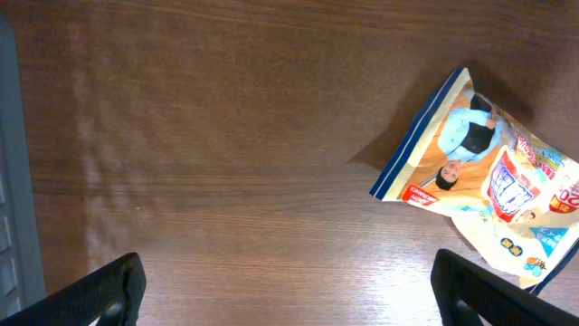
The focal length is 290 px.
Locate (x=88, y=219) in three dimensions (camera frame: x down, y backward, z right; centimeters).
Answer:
(5.4, -28.2, -19.7)

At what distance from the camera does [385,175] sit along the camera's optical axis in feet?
0.874

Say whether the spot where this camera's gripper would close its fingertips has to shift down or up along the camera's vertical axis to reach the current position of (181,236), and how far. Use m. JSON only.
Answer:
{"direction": "down", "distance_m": 0.039}

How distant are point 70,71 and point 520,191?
0.420 meters

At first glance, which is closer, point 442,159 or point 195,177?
point 442,159

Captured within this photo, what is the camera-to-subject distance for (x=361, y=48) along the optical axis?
26.4cm

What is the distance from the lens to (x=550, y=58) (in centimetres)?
27.8

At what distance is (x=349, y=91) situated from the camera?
0.893ft

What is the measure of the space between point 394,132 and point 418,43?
8.3 cm

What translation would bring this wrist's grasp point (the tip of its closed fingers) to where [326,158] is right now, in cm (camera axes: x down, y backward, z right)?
(-4.0, -18.9, 3.4)

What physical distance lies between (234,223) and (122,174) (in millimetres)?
115

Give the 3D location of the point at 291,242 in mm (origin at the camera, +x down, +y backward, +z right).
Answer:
(80, -301, 0)

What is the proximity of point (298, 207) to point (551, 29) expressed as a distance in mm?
290

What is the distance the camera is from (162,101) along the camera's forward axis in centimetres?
26.3

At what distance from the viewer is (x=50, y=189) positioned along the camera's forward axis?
0.895 ft

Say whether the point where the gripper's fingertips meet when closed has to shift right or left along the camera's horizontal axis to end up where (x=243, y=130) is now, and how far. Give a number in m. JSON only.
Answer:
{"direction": "left", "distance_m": 0.043}

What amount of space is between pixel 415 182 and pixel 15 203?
34.8 cm

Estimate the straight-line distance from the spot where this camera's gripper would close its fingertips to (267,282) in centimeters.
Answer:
23.4

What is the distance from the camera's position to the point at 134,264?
0.090 m

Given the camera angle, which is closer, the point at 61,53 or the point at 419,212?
the point at 61,53

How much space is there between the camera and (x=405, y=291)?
323 mm

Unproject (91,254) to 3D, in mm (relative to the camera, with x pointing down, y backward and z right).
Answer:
(90, -290, -199)

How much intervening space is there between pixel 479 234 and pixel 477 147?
0.102m

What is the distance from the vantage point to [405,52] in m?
0.268

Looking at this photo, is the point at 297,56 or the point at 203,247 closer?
the point at 297,56
